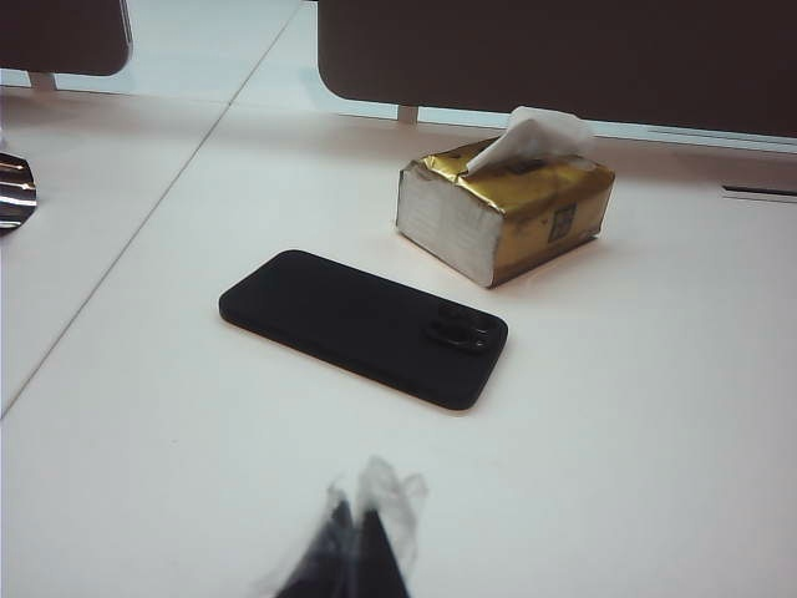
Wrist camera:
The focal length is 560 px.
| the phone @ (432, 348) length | 161 millimeters. |
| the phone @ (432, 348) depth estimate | 313 millimeters. |
